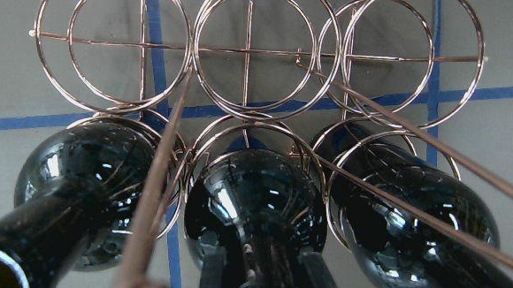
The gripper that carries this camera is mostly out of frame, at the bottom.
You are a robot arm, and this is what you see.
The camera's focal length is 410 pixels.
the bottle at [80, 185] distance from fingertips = 3.2 inches
